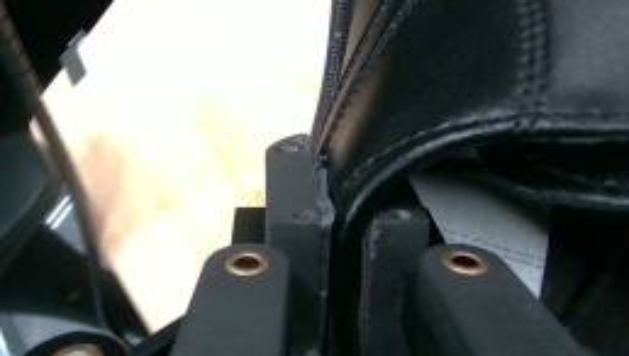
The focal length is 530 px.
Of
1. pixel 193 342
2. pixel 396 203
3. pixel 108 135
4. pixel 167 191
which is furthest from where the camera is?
pixel 108 135

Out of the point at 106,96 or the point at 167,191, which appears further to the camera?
the point at 106,96

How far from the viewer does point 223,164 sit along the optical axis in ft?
1.255

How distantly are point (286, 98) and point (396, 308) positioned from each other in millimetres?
297

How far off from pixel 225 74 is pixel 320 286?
339 mm

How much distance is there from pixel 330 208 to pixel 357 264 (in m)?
0.011

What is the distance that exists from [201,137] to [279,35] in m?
0.097

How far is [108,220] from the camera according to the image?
420mm

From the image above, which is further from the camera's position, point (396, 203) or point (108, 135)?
point (108, 135)

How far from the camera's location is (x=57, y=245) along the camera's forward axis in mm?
445

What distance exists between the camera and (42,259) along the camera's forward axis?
1.432ft

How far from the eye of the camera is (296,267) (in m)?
0.084

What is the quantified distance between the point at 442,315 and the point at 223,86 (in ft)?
1.163

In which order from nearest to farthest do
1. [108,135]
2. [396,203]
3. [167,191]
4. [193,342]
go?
[193,342] → [396,203] → [167,191] → [108,135]

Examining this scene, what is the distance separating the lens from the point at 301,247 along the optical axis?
8.3 cm

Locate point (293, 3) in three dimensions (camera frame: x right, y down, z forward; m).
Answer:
(-0.016, -0.130, 0.389)

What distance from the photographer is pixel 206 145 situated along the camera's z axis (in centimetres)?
39.3

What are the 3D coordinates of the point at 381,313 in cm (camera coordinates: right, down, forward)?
(1.1, 2.2, 8.7)

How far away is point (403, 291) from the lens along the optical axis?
8.2cm

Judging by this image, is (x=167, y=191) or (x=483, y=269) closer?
(x=483, y=269)

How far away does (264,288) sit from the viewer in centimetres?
7.0

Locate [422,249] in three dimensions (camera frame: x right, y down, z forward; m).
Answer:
(0.017, 0.011, 0.085)

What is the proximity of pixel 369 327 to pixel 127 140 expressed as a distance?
0.385 m
